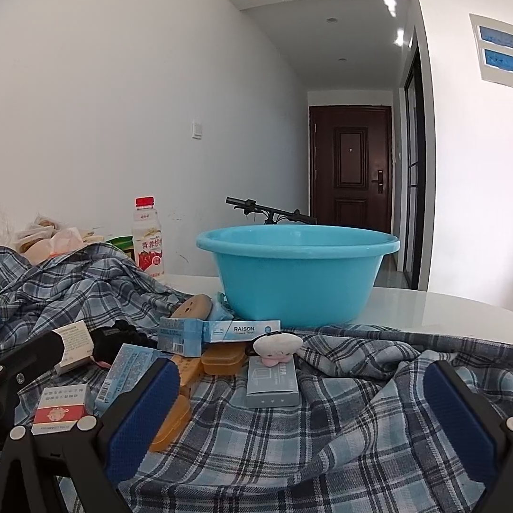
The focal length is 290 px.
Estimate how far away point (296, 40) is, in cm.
219.2
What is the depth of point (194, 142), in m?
1.376
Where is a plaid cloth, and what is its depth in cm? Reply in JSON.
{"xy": [352, 480], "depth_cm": 16.7}
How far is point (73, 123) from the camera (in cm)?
63.9
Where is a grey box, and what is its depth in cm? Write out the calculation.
Position in the image: (270, 388)
Edge pixels: (247, 382), (297, 382)
Span in pixels = 297 - 247 = 50 px
True span ~ 4.6 cm
Depth = focal length * true span / span in pixels = 290 * 4.6 / 50 = 26.7 cm
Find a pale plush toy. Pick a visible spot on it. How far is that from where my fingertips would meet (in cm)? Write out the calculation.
Where the fingertips would meet: pixel (301, 357), depth ~ 12.9 cm
Pale plush toy: pixel (275, 349), depth ~ 26.7 cm
Ahead = object depth - fingertip depth = 26.7 - 12.9 = 13.8 cm
Right of the fingertips ~ -2.3 cm
Down from the fingertips ~ 3.1 cm
Straight-line distance = sqrt(ahead**2 + right**2 + down**2) = sqrt(13.8**2 + (-2.3)**2 + 3.1**2) = 14.3 cm
